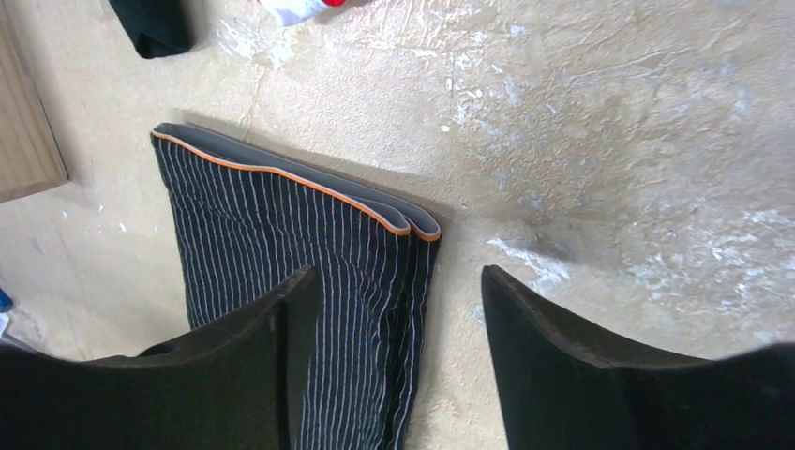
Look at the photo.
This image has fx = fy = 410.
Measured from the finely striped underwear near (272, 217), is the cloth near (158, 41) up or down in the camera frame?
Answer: up
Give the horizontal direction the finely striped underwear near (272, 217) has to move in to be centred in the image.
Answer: right
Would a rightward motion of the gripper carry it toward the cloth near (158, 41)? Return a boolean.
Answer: False
